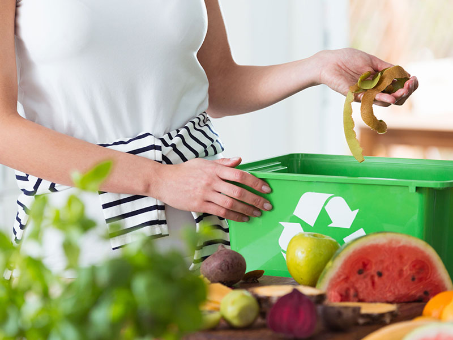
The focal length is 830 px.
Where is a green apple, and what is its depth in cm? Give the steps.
Pixel: (309, 256)
Endpoints: (294, 279), (323, 234)
Size in the image = √((323 - 294)² + (279 - 234)²) = 54 px
True size ≈ 7.3 cm
Depth = focal length × true size / size in the image = 830 × 7.3 / 54 = 112.2 cm
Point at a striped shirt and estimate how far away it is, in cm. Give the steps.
Pixel: (140, 205)
Endpoints: (16, 217), (222, 149)
Size in the image = √((222 - 16)² + (217 - 149)²) = 217 px
True size ≈ 36.0 cm
Depth = focal length × true size / size in the image = 830 × 36.0 / 217 = 137.7 cm
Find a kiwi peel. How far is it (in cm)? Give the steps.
Pixel: (369, 94)
Endpoints: (347, 144), (396, 65)
Size in the image = √((396 - 347)² + (144 - 65)²) = 93 px
True size ≈ 14.9 cm
Depth = focal length × true size / size in the image = 830 × 14.9 / 93 = 133.0 cm
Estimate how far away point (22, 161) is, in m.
1.305
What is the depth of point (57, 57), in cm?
134.0
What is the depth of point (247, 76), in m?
1.692
